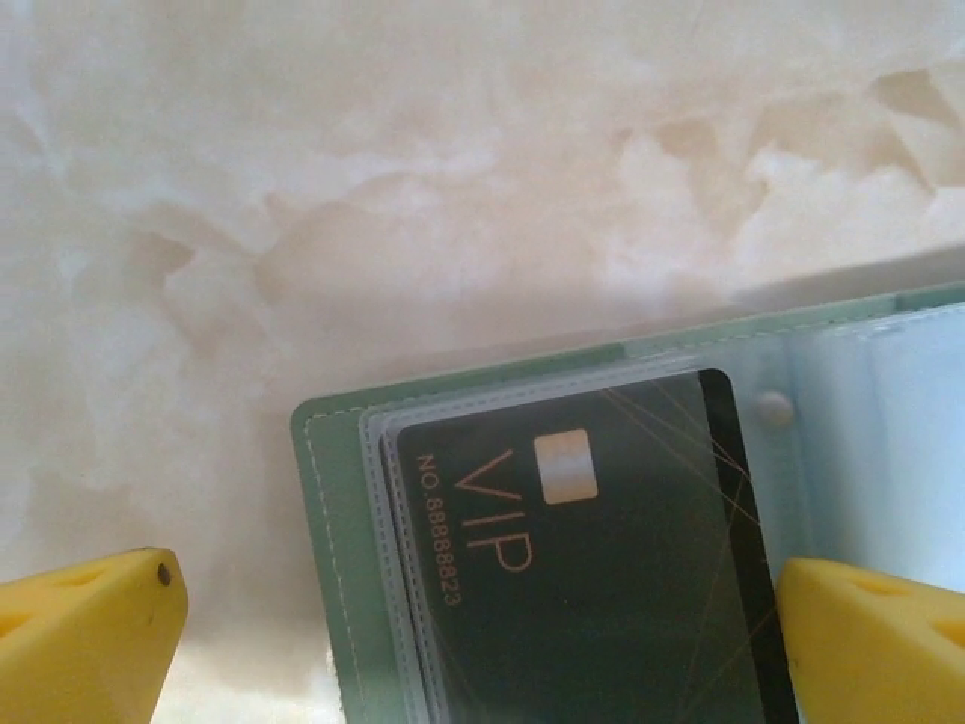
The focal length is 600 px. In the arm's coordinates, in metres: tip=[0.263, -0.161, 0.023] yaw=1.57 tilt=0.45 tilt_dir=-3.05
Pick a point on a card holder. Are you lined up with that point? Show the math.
Card holder: pixel (329, 515)
Where the gripper would land: (477, 583)
Offset right in the picture ≈ -0.024 m
Offset up in the picture ≈ 0.009 m
Picture right, in the arm's axes = (cos(yaw), sin(yaw)) = (cos(1.57), sin(1.57)) = (0.001, 1.000)
Picture up, in the arm's axes = (-sin(yaw), cos(yaw)) = (-1.000, 0.001)
Move = offset right · picture right + offset up · picture up = -0.024 · (0.001, 1.000) + 0.009 · (-1.000, 0.001) = (-0.009, -0.024) m
Goal = tip + move = (0.263, -0.161) + (-0.009, -0.024) = (0.254, -0.185) m
Length of the move = √((-0.009)² + (-0.024)²) = 0.026 m
Lined up (within 0.02 m)? 0.026 ≥ 0.02, so no
